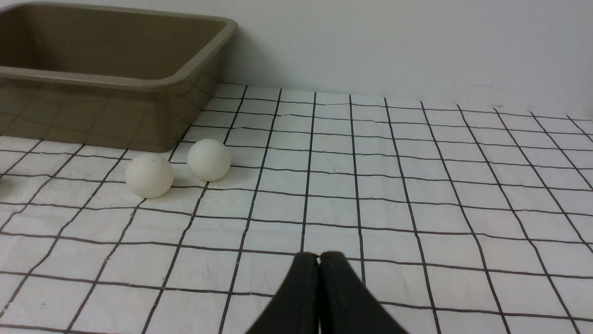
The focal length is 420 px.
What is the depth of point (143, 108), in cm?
39.5
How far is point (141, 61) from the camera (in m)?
0.57
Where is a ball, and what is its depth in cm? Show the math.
Pixel: (149, 170)
Edge pixels: (128, 165), (170, 186)
Apparent size = √((170 − 128)² + (186 − 165)²) = 47 px
Physical size ≈ 3.9 cm
Distance from the camera = focal length × physical size ÷ apparent size = 420 × 3.9 ÷ 47 = 34.9 cm
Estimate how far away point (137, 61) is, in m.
0.57
